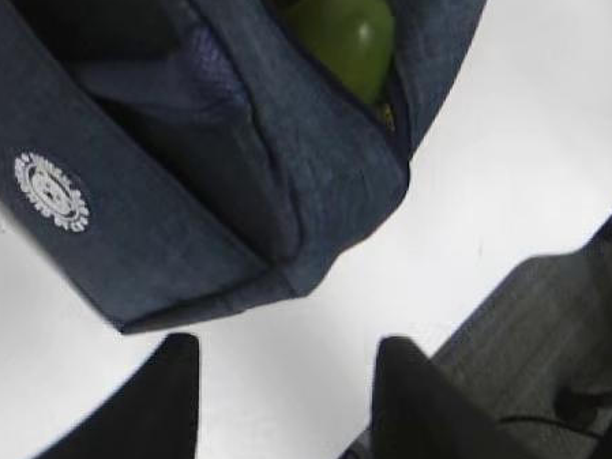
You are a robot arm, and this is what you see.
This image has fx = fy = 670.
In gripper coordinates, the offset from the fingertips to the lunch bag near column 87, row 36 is 5 cm left, 5 cm up and 8 cm forward.
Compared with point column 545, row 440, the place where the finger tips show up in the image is higher.
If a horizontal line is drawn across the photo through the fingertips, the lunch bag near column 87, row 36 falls above it.
